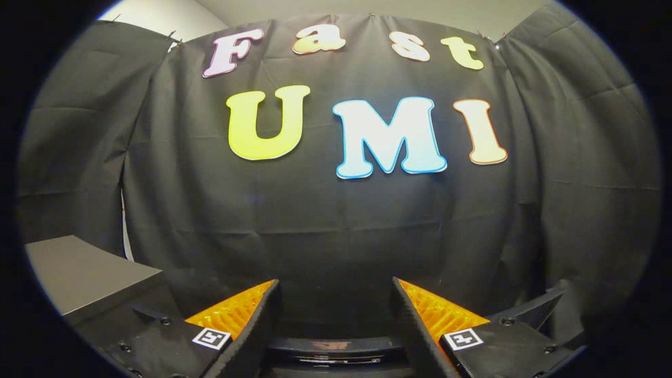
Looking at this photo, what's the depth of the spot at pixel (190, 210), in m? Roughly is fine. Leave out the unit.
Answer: 0.67
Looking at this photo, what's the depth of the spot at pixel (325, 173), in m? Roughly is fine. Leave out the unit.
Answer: 0.69
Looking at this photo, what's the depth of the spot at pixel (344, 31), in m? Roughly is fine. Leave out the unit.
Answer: 0.74
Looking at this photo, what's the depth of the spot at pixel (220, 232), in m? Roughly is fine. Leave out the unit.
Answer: 0.68
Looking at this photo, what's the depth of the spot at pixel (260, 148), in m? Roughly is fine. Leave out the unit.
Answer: 0.72
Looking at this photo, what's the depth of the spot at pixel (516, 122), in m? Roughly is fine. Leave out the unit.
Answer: 0.63
